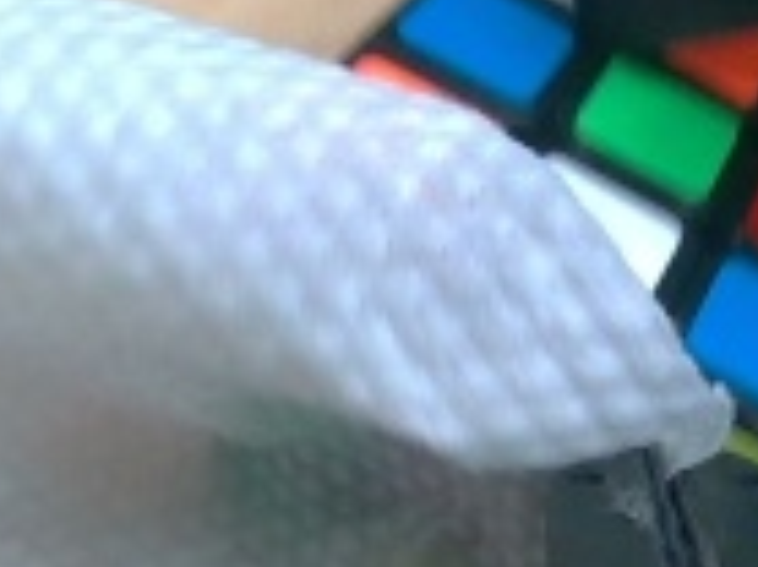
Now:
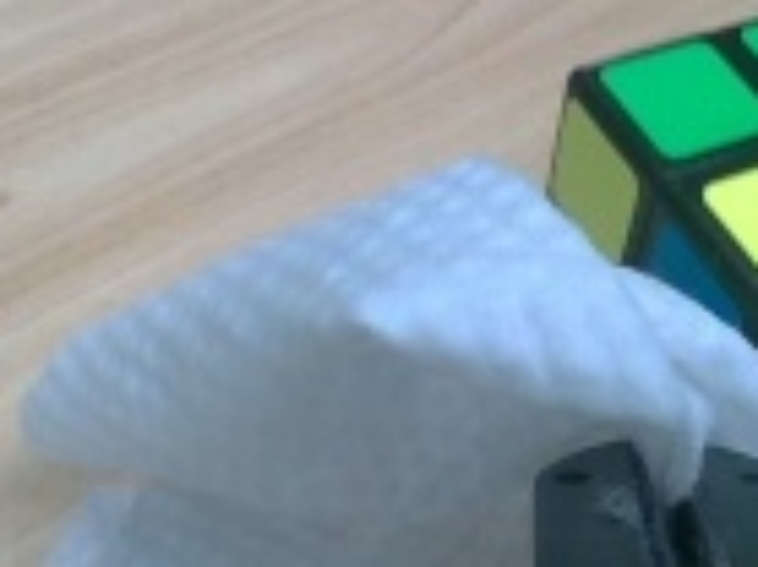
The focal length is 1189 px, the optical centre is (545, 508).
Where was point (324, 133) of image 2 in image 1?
out of view
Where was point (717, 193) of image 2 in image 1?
moved
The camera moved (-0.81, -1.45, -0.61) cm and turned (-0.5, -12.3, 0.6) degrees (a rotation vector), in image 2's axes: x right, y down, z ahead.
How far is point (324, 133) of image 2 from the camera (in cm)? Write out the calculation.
In image 1: out of view, so can't triangulate
Estimated depth ≈ 19.2 cm
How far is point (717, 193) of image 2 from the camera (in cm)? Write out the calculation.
In image 1: it moved, so can't triangulate
Estimated depth ≈ 11.7 cm
